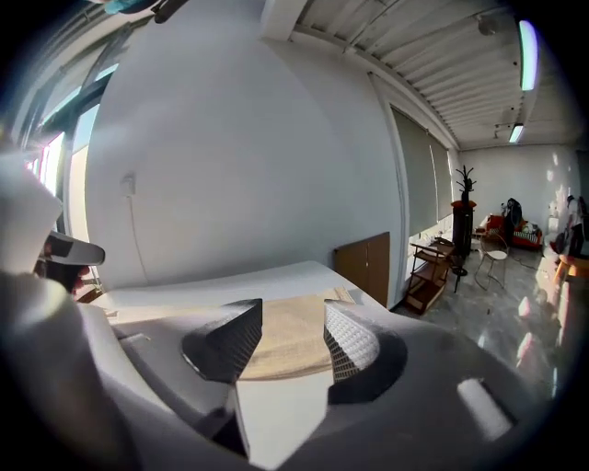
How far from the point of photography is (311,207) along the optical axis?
765 millimetres

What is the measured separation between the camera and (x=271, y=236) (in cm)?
70.5

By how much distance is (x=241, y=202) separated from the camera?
63.7 centimetres

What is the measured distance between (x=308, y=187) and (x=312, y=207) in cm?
11.5

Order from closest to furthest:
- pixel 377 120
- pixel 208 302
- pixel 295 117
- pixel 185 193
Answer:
pixel 208 302 < pixel 185 193 < pixel 295 117 < pixel 377 120

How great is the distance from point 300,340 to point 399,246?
4.539 feet

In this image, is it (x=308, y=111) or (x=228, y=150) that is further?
(x=308, y=111)

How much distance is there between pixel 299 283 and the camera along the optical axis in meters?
0.426

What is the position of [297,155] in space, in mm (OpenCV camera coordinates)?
(26, -428, 705)

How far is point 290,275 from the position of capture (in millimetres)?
495

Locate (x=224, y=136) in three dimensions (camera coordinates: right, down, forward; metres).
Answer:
(-0.342, -0.478, 0.567)

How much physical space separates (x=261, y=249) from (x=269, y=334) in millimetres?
481

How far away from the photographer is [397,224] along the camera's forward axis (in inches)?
42.90

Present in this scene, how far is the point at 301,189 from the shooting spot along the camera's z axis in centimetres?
73.3

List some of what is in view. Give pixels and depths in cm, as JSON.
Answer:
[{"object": "pants", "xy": [289, 349], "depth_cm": 20.4}]

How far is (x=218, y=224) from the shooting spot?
611 millimetres

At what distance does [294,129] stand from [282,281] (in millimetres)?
789

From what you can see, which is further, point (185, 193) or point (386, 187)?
point (386, 187)
